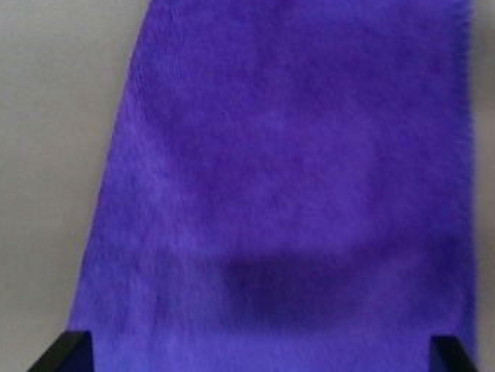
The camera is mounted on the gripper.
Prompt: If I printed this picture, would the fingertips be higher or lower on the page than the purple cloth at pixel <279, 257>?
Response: lower

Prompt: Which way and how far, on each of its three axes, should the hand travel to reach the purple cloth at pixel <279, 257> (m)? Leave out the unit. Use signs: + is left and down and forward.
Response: -0.002, -0.008, 0.055

